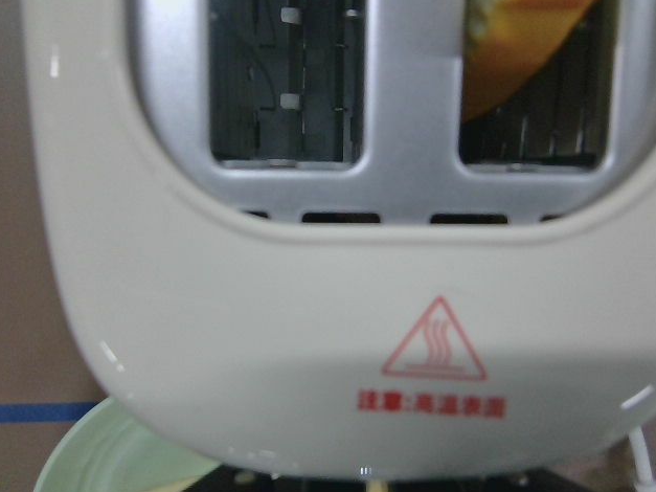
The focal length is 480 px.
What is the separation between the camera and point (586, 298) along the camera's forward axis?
8.3cm

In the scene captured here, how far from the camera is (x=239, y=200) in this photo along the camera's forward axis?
0.08 metres

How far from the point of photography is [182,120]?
8.0 cm

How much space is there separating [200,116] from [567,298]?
0.07 metres

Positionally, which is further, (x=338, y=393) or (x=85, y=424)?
(x=85, y=424)

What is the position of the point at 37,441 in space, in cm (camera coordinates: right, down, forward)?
(-14.9, 10.0, 24.8)

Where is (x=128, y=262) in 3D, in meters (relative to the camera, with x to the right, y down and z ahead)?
(-0.033, 0.003, 0.080)

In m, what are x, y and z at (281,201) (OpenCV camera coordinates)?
(-0.008, -0.008, 0.083)

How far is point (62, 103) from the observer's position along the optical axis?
0.250 ft

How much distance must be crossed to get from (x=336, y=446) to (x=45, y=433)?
226 mm

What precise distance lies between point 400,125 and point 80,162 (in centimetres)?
5.2

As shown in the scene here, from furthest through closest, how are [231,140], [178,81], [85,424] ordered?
[85,424], [231,140], [178,81]

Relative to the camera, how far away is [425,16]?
7.9cm

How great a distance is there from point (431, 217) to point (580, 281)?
1.08 inches

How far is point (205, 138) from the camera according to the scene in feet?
0.27

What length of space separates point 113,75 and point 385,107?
0.143ft

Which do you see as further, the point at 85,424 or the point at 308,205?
the point at 85,424

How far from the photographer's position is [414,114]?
8.1cm

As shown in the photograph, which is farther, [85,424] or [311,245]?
[85,424]

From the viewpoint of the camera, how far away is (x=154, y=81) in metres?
0.08

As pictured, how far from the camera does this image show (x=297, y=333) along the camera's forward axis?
0.269 feet

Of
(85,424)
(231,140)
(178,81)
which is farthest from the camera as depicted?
(85,424)

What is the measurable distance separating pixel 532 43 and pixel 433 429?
0.07m
